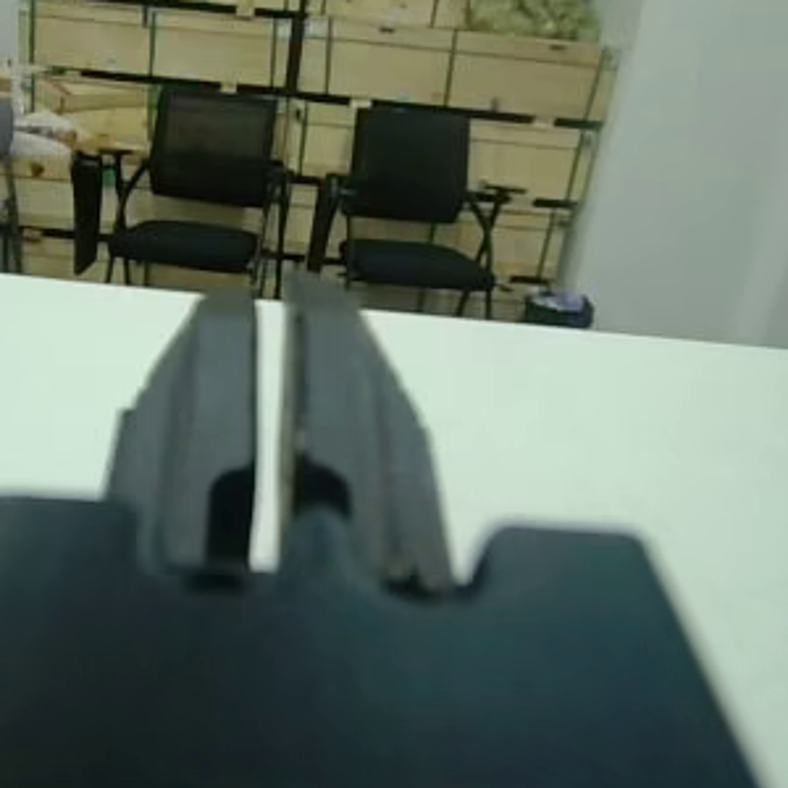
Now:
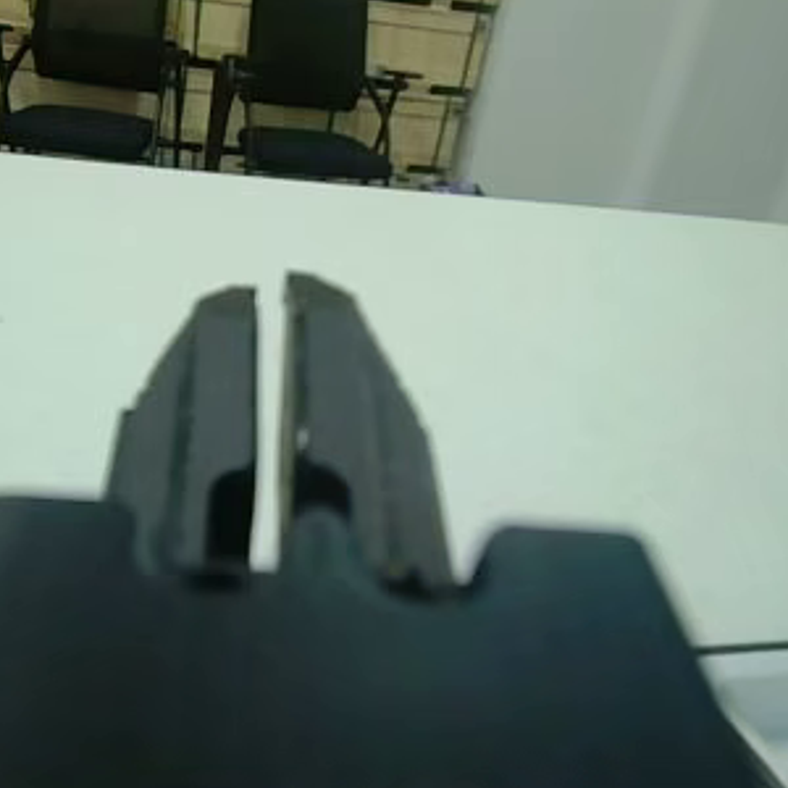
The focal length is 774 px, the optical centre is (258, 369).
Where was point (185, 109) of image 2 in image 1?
[288, 222]
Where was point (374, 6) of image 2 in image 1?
[476, 125]
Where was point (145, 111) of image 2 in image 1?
[250, 225]
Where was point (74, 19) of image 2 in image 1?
[190, 142]
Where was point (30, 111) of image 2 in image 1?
[144, 226]
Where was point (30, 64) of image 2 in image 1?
[146, 183]
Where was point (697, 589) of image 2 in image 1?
out of view
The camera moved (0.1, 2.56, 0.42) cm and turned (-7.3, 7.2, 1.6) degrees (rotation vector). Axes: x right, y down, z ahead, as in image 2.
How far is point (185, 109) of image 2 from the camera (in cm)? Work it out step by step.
In image 1: (288, 222)
Lens distortion: small
Without the rotation = (288, 222) rotated by (7.3, -7.2, -1.6) degrees = (184, 116)
Shift in y = 116 - 109 = 7 px, too small to triangulate
Depth by eye ≈ 248.5 cm
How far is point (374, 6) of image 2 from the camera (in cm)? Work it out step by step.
In image 1: (476, 125)
Lens distortion: small
Without the rotation = (476, 125) rotated by (7.3, -7.2, -1.6) degrees = (374, 15)
Shift in y = 15 - 6 = 9 px, too small to triangulate
Depth by eye ≈ 242.1 cm
